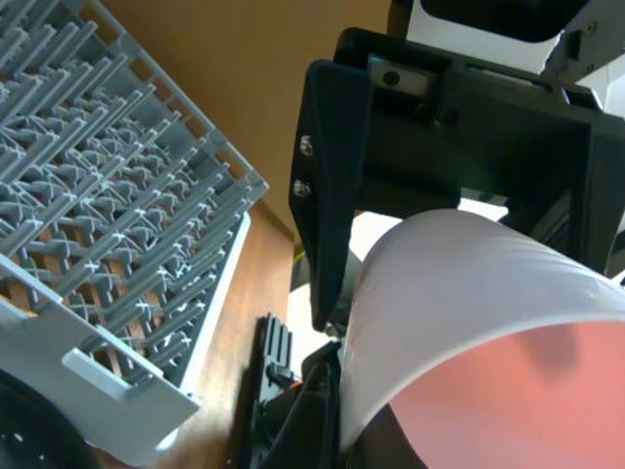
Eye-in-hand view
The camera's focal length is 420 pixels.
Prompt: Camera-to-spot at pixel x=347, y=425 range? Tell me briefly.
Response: It's 68 millimeters away.

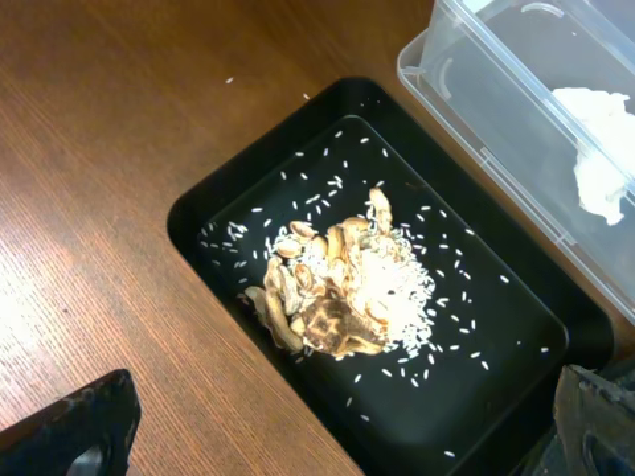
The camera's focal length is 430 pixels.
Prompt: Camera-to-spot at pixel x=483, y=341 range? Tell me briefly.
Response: It's 309 millimeters away.

